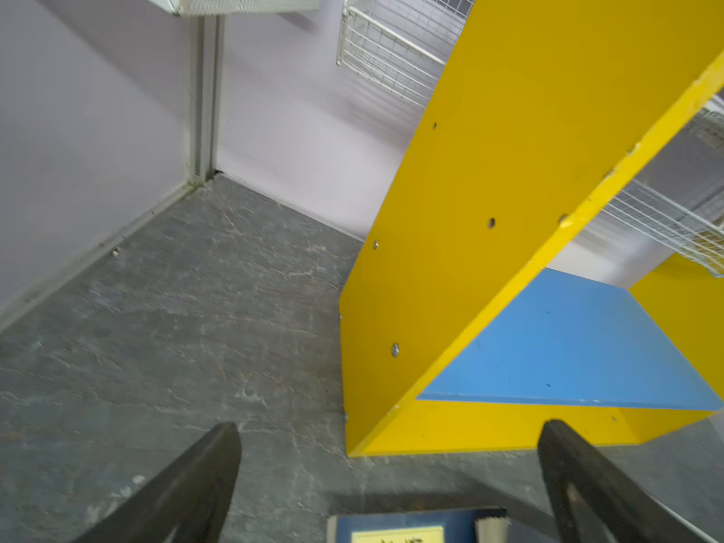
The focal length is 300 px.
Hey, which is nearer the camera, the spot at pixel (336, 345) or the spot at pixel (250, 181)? the spot at pixel (336, 345)
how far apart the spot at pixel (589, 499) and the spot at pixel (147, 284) 43.3 centimeters
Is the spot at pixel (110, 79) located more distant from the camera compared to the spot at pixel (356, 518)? yes
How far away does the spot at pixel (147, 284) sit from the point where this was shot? 37.6 centimeters
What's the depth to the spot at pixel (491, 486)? 35.6 centimeters
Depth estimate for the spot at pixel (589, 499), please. 6.9 centimeters
